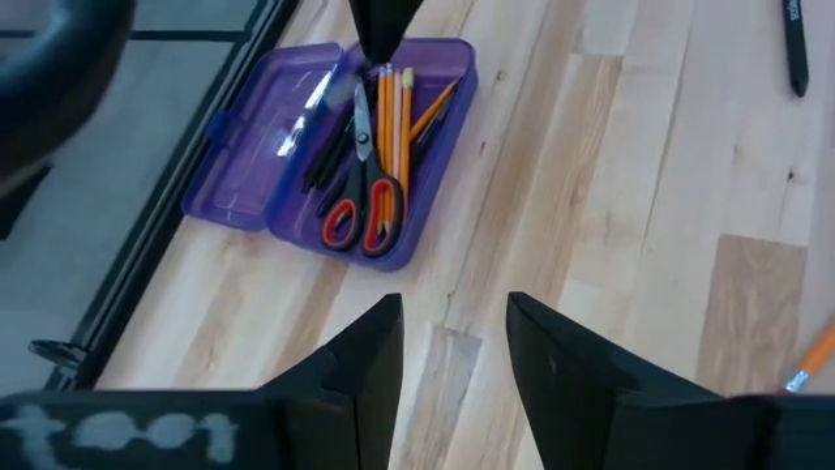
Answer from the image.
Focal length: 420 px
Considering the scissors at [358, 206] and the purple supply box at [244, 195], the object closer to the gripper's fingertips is the scissors.
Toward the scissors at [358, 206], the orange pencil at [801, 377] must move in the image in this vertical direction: up.
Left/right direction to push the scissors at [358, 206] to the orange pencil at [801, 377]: right.
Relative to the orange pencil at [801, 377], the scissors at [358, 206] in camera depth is farther.
